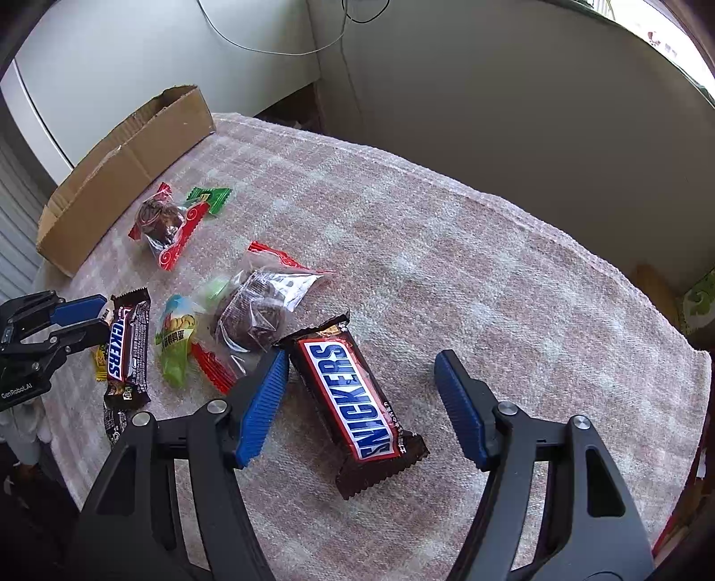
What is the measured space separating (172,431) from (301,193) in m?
0.167

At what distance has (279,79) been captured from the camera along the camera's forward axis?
0.513 meters

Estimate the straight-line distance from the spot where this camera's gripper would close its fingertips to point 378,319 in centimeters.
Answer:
2.2

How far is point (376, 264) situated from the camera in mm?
152

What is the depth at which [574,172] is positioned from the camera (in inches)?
15.20

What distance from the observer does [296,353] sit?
108 mm

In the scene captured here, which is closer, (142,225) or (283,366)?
(283,366)

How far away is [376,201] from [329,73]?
0.630m

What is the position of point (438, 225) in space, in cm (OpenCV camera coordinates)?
(4.8, -3.5, 16.1)

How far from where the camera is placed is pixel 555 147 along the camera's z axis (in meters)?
0.379

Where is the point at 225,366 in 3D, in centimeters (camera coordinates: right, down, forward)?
(-6.1, 3.9, 11.2)

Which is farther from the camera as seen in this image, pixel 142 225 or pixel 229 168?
pixel 229 168

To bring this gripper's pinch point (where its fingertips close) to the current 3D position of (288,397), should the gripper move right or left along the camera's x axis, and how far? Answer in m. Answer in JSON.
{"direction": "left", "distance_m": 0.035}

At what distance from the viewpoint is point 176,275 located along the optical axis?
0.164m

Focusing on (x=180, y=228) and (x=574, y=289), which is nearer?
(x=574, y=289)

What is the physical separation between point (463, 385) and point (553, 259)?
0.111m

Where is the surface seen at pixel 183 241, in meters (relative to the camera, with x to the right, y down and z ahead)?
(-0.124, -0.029, 0.165)

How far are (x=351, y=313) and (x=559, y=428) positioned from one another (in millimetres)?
108

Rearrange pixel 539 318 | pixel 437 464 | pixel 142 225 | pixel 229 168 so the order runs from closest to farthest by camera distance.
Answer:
pixel 437 464 → pixel 539 318 → pixel 142 225 → pixel 229 168

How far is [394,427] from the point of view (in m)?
0.093

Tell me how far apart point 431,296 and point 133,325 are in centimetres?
18.4

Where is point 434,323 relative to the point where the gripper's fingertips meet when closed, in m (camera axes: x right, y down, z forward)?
(0.036, -0.016, 0.004)

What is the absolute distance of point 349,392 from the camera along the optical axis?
0.098 metres

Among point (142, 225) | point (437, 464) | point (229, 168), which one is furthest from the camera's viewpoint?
point (229, 168)

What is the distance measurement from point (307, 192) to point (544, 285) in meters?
0.167

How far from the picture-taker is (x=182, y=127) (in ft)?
0.720

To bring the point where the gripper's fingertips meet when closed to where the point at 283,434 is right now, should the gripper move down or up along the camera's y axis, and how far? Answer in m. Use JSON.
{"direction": "down", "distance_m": 0.036}
